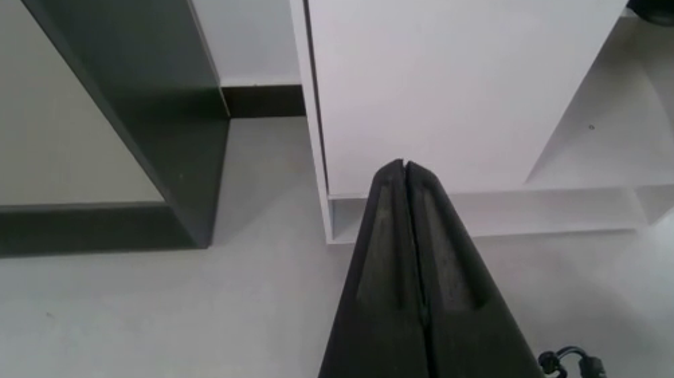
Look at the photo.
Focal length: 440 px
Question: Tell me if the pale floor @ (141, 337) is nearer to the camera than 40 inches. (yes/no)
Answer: yes

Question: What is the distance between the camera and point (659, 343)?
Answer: 20.1 inches

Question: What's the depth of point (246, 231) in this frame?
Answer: 24.1 inches

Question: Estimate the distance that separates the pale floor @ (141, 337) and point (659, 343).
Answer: 25.2 inches

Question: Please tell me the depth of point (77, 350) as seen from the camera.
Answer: 21.3 inches

